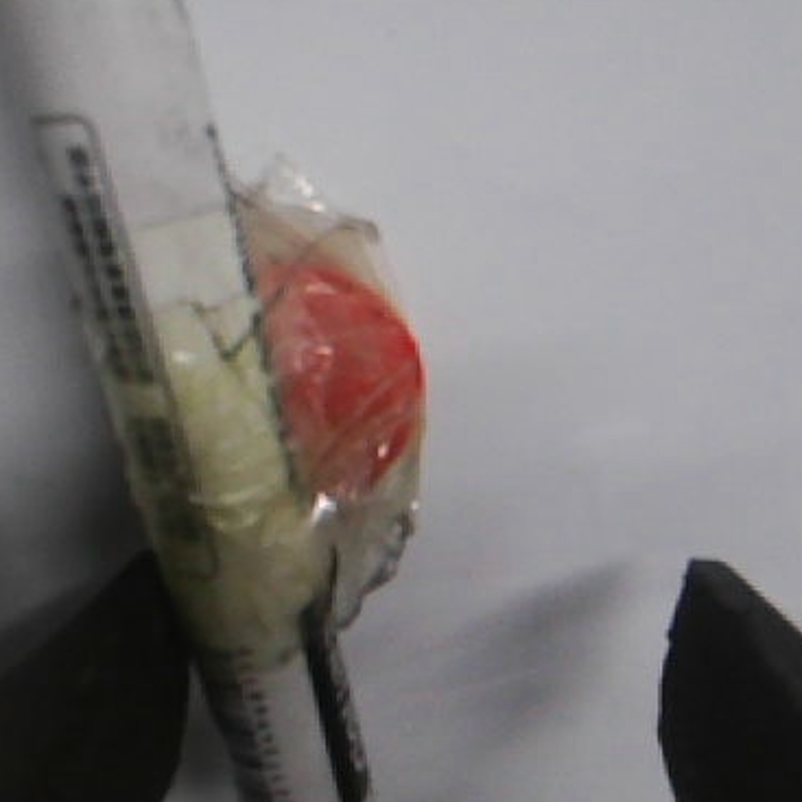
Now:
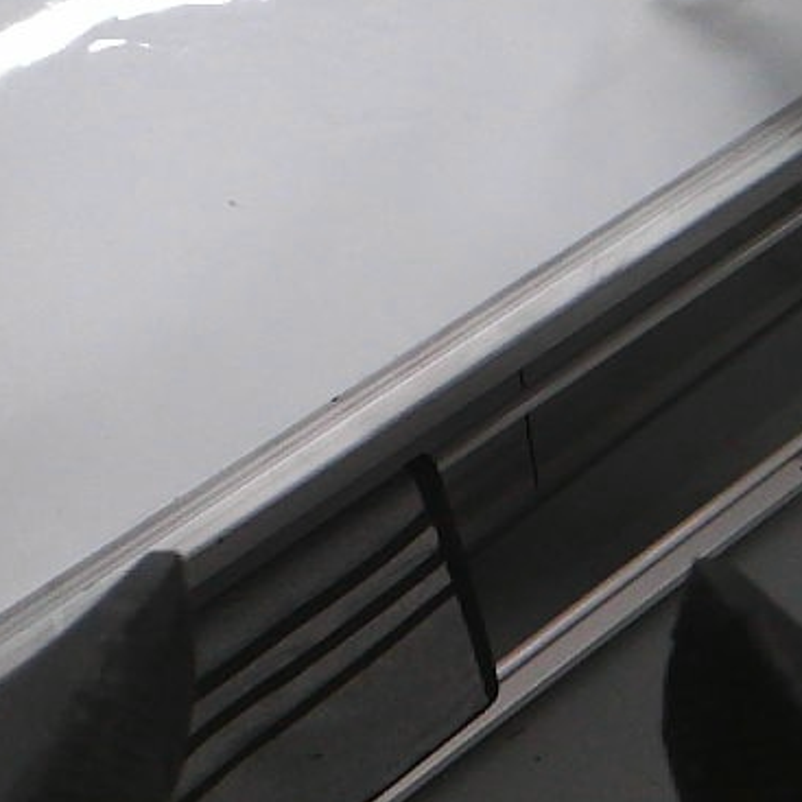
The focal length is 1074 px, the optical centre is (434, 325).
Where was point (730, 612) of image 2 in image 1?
on the gripper
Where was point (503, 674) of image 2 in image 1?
out of view
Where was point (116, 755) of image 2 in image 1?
on the gripper
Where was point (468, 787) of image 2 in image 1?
out of view
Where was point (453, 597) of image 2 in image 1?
out of view
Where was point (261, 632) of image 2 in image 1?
out of view
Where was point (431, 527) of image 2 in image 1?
out of view
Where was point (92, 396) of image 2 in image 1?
out of view
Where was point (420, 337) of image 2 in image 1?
out of view
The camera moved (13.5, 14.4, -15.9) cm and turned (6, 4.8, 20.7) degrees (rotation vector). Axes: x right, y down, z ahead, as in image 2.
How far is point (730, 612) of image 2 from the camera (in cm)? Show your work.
In image 1: it moves with the camera, so can't triangulate
Depth by eye ≈ 9.8 cm
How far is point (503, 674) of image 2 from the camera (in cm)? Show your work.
In image 1: out of view, so can't triangulate
Depth by eye ≈ 69.0 cm
